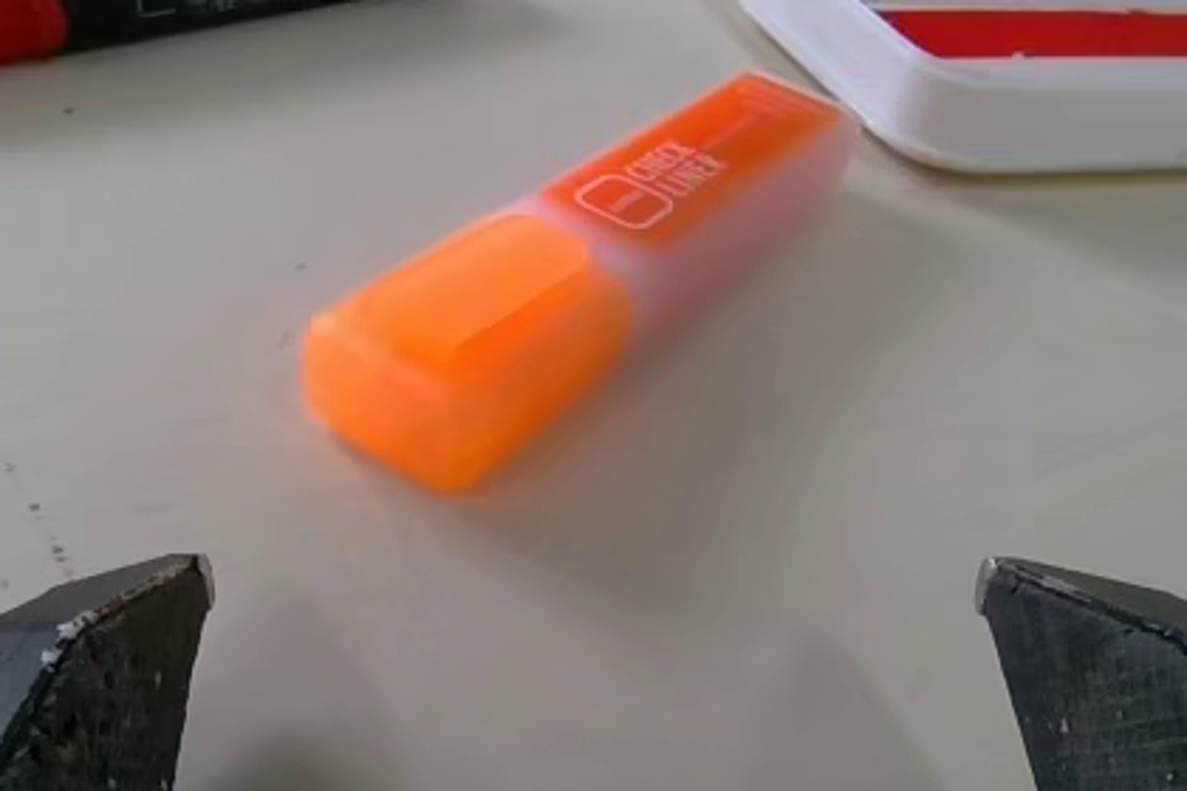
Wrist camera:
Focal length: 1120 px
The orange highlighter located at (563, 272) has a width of 2.5 cm.
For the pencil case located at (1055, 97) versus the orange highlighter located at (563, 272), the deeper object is the pencil case.
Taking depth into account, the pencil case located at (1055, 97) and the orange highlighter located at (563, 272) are 11.0 cm apart.
